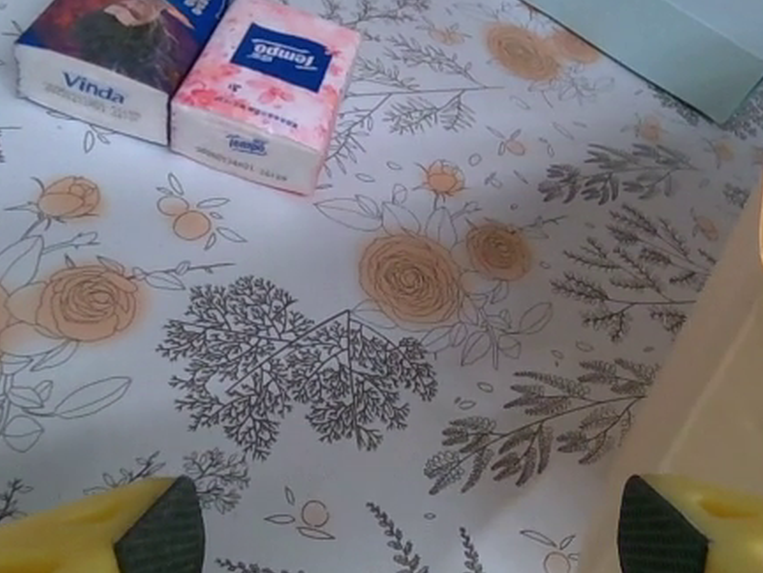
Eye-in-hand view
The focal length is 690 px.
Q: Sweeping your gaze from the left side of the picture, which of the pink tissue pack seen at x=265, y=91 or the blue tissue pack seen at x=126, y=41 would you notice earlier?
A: the blue tissue pack
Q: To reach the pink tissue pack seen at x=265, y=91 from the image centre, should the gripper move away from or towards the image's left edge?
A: towards
